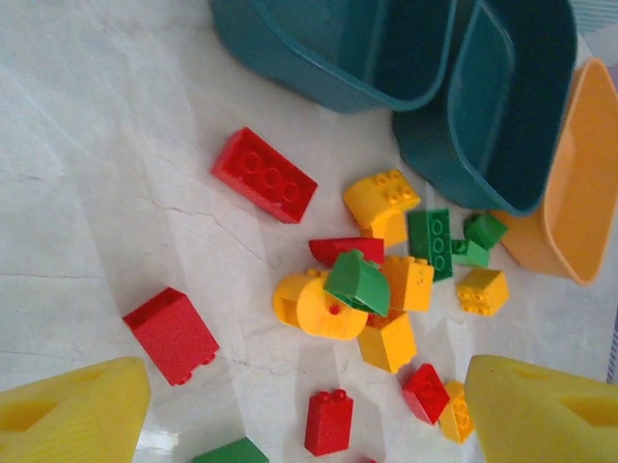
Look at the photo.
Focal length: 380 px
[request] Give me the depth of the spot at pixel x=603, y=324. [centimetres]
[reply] Approximately 62.3 cm.
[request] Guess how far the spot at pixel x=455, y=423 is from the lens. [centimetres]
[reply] Approximately 35.4 cm.
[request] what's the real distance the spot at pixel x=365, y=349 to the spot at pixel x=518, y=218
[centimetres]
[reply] Approximately 20.7 cm.
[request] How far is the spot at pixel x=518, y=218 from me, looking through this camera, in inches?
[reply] Approximately 14.8 in.
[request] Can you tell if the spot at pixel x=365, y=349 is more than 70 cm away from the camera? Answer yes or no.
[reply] No.
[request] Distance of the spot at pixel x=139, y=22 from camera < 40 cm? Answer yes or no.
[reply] Yes.
